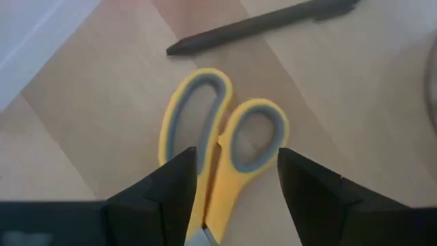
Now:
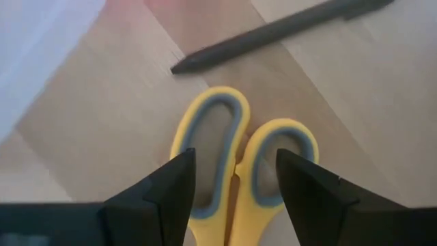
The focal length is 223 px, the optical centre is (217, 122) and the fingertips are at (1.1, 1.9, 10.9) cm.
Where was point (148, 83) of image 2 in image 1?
[145, 61]
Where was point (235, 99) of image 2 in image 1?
[220, 79]
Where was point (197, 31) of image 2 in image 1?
[191, 20]
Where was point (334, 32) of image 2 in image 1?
[307, 29]
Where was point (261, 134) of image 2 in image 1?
[240, 109]
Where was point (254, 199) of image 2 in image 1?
[233, 164]
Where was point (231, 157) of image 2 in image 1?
[214, 130]
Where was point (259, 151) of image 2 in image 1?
[238, 125]
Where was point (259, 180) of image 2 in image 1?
[238, 149]
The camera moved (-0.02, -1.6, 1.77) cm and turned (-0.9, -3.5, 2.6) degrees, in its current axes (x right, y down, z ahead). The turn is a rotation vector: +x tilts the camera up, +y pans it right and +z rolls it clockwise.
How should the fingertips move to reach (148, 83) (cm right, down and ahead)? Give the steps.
Match in image 1: (145, 61)
Lens distortion: small
With the camera's turn undone = (145, 61) rotated by (0.9, 3.5, -2.6) degrees = (157, 61)
Disparity in y = 61 − 83 = -22 px
Pixels from centre = 61 − 122 = -61 px
Depth = (focal length × move down − pixels from centre × move ahead) / disparity = (223 × (-1.6) − (-61) × 1.77) / (-22) = (-356.8 − (-107.97)) / (-22) = -248.83 / (-22) = 11.3 cm
Right of the camera = (x − centre x) × depth / focal length = (148 − 217) × 11.3 / 223 = -3.5 cm
Down from the camera = (y − centre y) × depth / focal length = (83 − 122) × 11.3 / 223 = -2.0 cm
Offset = (right, down, depth) − fingertips = (-3.5, -2.0, 11.3) − (1.1, 1.9, 10.9) = (-4.6, -3.9, 0.4) cm
Between the fingers? no
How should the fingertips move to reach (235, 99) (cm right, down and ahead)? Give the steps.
Match in image 1: (220, 79)
Lens distortion: small
With the camera's turn undone = (220, 79) rotated by (0.9, 3.5, -2.6) degrees = (232, 75)
Disparity in y = 75 − 99 = -24 px
Pixels from centre = 75 − 122 = -47 px
Depth = (focal length × move down − pixels from centre × move ahead) / disparity = (223 × (-1.6) − (-47) × 1.77) / (-24) = (-356.8 − (-83.19)) / (-24) = -273.61 / (-24) = 11.4 cm
Right of the camera = (x − centre x) × depth / focal length = (235 − 217) × 11.4 / 223 = 0.9 cm
Down from the camera = (y − centre y) × depth / focal length = (99 − 122) × 11.4 / 223 = -1.2 cm
Offset = (right, down, depth) − fingertips = (0.9, -1.2, 11.4) − (1.1, 1.9, 10.9) = (-0.2, -3.1, 0.5) cm
Between the fingers? no
